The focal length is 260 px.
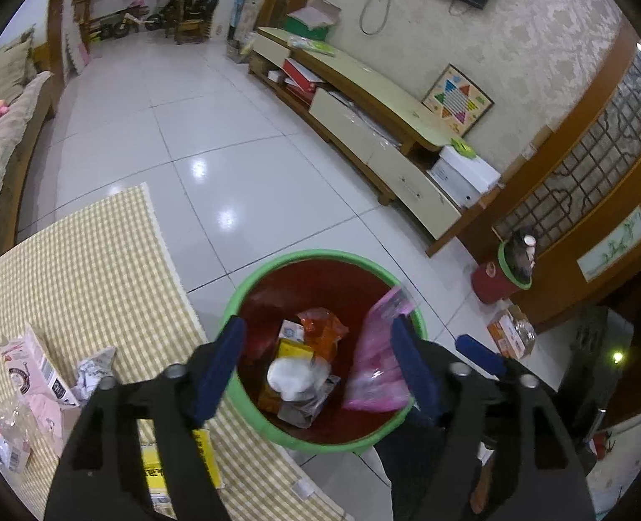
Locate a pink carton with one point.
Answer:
[28, 370]

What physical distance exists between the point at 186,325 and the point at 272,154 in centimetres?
102.1

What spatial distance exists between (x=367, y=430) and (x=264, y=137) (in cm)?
125.6

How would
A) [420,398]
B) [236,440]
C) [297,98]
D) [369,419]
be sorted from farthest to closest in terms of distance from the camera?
[297,98], [369,419], [236,440], [420,398]

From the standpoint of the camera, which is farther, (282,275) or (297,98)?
(297,98)

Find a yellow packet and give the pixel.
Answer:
(152, 466)

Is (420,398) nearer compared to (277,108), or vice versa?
(420,398)

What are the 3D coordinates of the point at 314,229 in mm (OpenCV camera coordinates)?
(-22, -116, 959)

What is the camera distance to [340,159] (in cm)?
124.7

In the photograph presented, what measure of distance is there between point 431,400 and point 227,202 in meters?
0.943

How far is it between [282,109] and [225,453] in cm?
160.5

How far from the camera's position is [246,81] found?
1.452 m

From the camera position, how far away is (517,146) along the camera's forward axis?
85.9cm

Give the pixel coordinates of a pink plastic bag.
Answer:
[374, 358]

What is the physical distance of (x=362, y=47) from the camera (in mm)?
1171

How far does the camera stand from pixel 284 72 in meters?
1.265

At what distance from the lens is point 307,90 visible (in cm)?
115.3

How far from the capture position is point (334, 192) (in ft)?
3.596

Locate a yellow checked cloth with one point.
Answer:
(91,274)

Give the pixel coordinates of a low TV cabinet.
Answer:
(362,116)

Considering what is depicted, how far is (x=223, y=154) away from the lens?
1.010 meters

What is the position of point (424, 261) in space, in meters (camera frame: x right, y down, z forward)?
(0.454, 0.008, 1.067)
